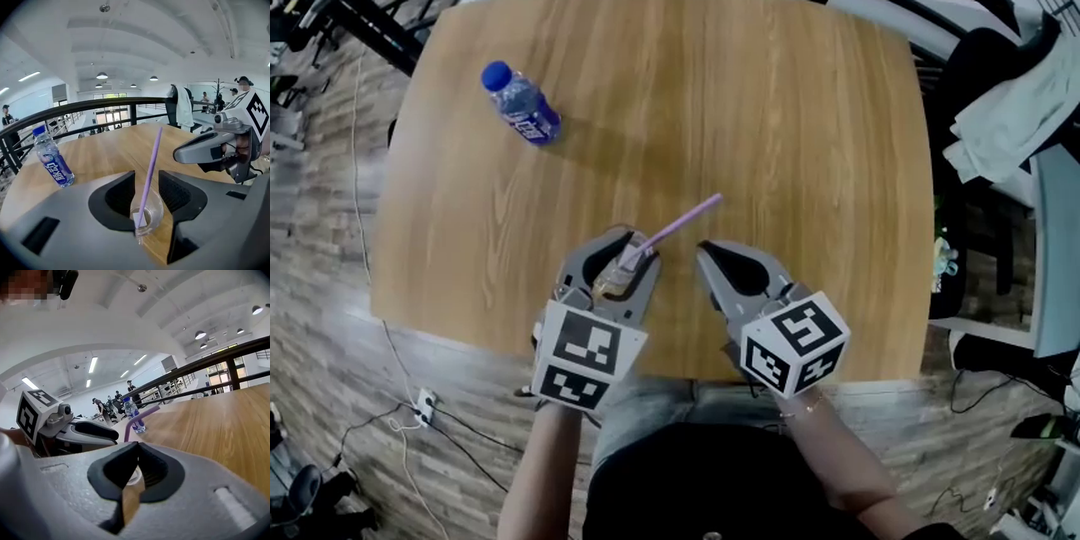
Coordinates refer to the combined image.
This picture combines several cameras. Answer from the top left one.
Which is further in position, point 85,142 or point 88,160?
point 85,142

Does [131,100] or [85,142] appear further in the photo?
[131,100]

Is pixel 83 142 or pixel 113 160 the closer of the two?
pixel 113 160

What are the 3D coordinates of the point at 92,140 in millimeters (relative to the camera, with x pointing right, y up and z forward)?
(-285, -41, 514)

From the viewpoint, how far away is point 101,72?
3095 millimetres

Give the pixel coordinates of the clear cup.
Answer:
(148, 213)

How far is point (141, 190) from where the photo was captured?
210 millimetres

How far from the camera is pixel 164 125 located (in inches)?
28.63

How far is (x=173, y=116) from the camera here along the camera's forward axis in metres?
0.725

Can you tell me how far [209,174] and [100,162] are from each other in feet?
1.467

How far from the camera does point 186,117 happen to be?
27.65 inches

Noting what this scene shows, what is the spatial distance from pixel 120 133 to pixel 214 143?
0.571 meters

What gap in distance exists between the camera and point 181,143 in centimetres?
41.4

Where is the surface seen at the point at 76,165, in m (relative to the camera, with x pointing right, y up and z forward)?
(-0.264, -0.134, 0.313)

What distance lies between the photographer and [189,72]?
3.322 metres

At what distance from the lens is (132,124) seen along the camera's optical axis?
35.62 inches

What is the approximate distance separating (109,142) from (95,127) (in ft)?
1.206

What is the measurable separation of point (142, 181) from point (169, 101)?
0.732 m
